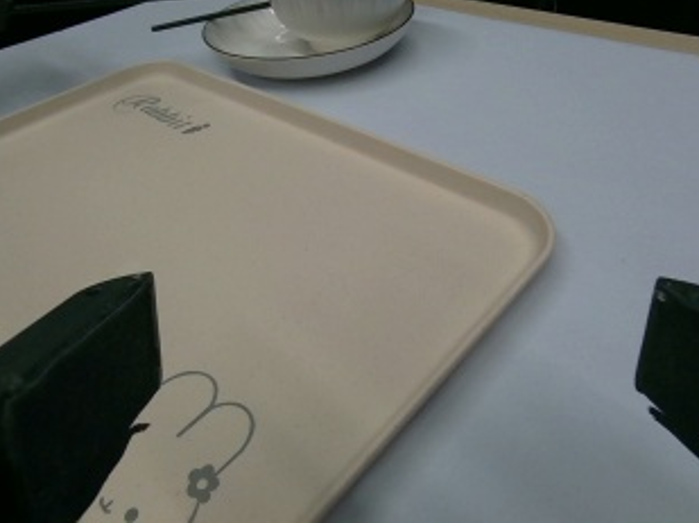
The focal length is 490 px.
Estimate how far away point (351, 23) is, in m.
0.373
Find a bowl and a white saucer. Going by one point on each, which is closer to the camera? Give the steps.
Bowl: pixel (335, 12), depth ≈ 36.7 cm
White saucer: pixel (247, 37), depth ≈ 43.1 cm
Compare the depths: 36.7 < 43.1
Answer: bowl
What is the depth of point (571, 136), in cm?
28.8
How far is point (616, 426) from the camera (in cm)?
16.7
